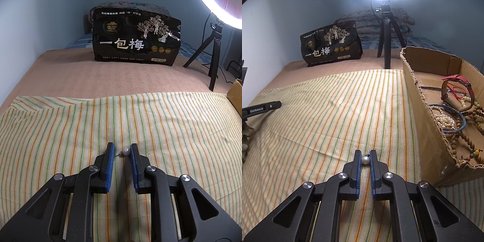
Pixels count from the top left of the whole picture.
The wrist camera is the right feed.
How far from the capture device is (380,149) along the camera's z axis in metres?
0.124

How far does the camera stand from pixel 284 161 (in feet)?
0.415

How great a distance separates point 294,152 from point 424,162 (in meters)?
0.158

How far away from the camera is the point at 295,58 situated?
549mm

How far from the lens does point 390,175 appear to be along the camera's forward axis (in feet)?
0.247

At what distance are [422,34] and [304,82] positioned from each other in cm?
157.0

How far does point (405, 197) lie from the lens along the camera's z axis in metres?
0.053

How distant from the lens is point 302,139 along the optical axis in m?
0.148

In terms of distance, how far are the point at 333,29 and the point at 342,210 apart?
46.1 cm

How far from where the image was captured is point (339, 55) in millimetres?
354

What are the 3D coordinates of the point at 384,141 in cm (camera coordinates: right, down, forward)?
(2.5, 2.3, 13.1)

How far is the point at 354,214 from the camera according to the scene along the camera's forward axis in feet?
0.262

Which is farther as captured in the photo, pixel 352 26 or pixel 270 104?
pixel 352 26

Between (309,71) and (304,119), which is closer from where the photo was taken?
(304,119)

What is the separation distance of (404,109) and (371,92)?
0.070 metres

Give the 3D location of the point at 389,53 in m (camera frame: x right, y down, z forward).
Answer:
(0.070, -0.180, 0.263)

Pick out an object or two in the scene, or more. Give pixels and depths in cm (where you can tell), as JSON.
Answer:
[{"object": "pearl strand", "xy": [444, 119]}, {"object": "blue bangle", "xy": [460, 121]}, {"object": "red-strapped watch", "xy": [466, 84]}, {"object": "rough-torn cardboard box", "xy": [429, 148], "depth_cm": 7.5}]

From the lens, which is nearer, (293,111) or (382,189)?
(382,189)
